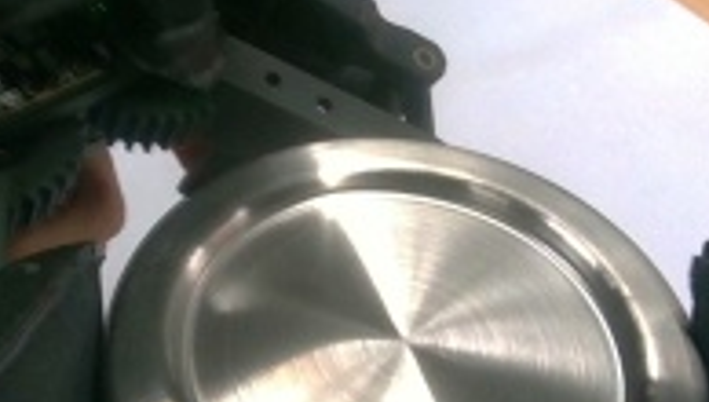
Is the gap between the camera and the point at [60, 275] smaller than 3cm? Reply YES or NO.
NO
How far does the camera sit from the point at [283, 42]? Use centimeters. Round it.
16
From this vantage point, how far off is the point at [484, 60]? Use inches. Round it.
18
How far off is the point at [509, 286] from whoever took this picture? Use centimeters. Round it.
9
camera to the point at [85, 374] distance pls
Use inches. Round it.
3
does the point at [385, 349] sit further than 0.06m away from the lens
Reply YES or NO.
YES
